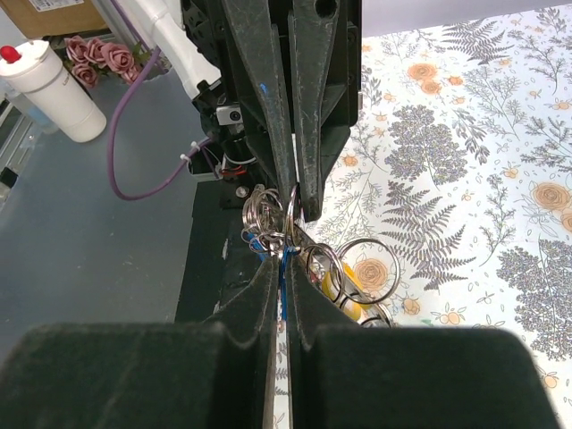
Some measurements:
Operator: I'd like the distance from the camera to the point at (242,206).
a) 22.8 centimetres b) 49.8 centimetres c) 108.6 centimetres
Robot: b
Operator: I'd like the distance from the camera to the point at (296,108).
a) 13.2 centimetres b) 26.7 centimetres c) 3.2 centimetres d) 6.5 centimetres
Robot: a
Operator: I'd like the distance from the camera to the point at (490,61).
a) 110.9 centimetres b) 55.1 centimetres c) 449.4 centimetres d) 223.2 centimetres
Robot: b
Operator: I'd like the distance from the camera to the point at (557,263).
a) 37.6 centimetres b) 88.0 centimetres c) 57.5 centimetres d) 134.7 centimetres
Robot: a
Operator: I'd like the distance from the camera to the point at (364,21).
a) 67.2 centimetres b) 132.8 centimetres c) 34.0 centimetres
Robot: a
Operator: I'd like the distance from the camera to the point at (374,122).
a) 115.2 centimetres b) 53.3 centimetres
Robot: b
